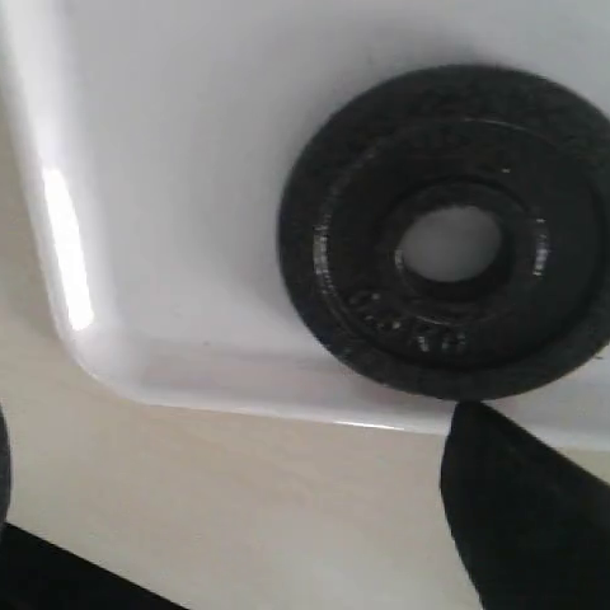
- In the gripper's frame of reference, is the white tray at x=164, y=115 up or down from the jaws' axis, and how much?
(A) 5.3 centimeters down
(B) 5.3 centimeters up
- B
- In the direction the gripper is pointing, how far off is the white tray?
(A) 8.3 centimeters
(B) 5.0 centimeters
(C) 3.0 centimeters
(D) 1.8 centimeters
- A
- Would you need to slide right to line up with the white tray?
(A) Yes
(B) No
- B
